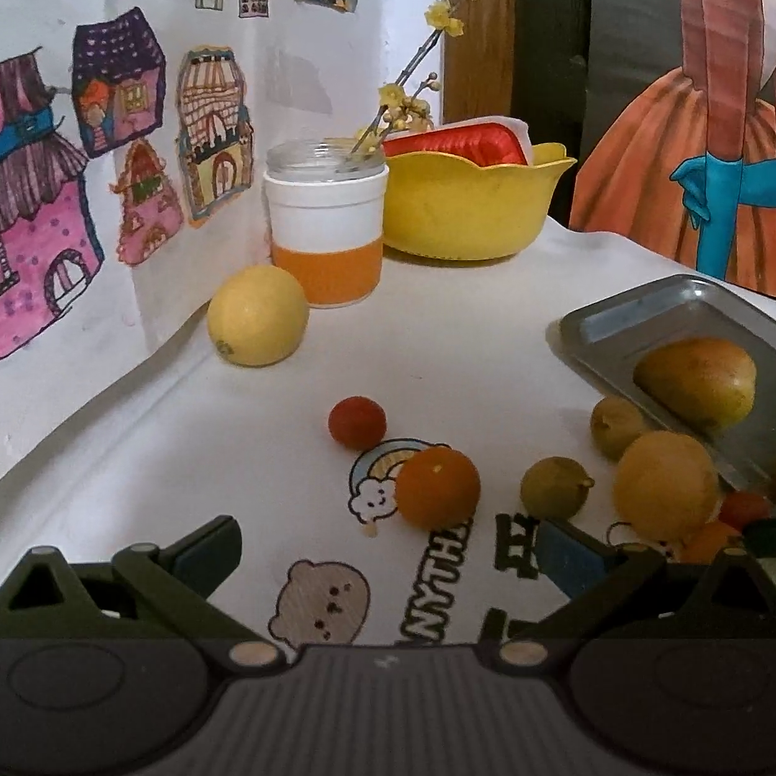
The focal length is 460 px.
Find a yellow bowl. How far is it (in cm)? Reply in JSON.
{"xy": [451, 209], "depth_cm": 31.3}
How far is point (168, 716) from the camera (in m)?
0.041
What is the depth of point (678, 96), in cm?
47.2
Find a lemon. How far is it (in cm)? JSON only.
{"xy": [258, 313], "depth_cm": 22.7}
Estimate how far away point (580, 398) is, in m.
0.238
